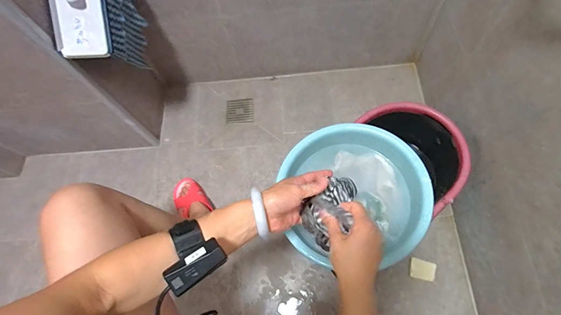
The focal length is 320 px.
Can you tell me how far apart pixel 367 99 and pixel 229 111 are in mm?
483

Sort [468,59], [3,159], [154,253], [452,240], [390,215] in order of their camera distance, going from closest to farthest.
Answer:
[154,253] < [390,215] < [468,59] < [452,240] < [3,159]

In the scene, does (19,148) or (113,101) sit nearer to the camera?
(113,101)

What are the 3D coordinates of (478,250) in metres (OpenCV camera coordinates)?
(0.474, 0.222, 0.754)

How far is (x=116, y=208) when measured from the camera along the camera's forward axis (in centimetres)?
53.7

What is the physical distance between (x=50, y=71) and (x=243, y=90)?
1.889 ft

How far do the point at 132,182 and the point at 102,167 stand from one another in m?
0.122

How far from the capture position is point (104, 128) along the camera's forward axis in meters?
0.947

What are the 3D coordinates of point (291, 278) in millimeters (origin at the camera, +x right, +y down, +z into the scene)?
(30, 333, 866)

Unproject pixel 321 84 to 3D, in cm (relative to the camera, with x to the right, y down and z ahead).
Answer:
(14.5, -25.6, 110.9)

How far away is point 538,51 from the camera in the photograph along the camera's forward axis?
51.9cm

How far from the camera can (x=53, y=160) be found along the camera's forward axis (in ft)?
3.457

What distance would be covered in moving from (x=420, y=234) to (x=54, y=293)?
0.526m

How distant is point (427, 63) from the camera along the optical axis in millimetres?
974

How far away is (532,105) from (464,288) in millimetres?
492

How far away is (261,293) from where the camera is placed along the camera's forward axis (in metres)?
0.863

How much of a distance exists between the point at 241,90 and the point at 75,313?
3.006ft

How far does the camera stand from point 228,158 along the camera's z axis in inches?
40.74

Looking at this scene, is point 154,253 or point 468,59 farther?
point 468,59

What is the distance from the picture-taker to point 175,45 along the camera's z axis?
3.222 feet

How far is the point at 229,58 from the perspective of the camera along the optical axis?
3.414ft

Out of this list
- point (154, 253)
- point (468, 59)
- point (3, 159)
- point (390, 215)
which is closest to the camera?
point (154, 253)

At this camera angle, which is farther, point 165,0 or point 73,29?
point 165,0
